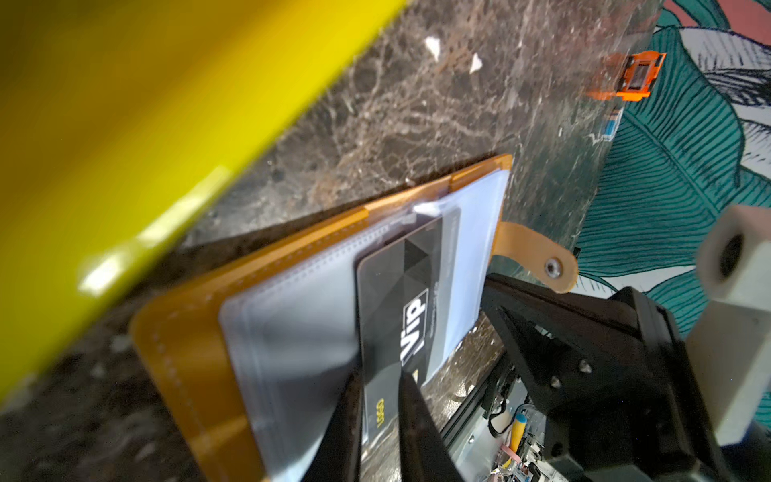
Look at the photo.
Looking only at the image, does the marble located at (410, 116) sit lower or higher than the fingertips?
higher
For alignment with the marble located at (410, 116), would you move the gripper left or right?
right
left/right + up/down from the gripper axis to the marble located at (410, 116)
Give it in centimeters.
1 right, 8 up
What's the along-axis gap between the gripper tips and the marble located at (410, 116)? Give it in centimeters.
3
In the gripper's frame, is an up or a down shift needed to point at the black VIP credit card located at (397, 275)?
up
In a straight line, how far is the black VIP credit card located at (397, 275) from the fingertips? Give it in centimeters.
4
